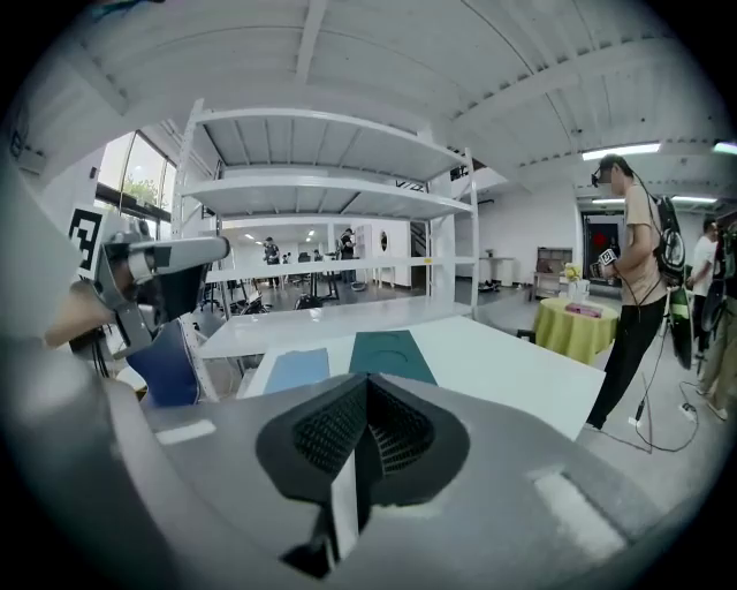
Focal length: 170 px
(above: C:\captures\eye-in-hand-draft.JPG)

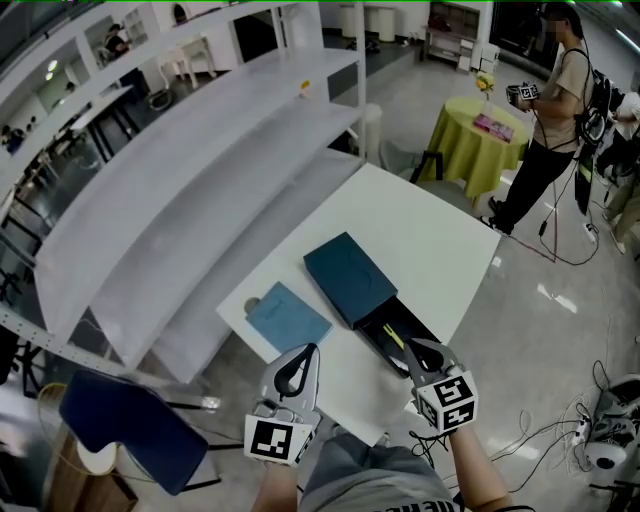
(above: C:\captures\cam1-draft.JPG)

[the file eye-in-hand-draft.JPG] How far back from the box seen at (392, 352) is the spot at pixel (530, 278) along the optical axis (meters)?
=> 2.95 meters
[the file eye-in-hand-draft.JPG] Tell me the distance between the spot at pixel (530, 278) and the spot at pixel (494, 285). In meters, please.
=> 1.08 meters
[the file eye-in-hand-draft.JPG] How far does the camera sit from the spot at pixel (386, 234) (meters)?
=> 4.50 meters
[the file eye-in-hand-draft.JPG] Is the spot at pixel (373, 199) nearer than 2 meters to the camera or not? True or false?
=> True
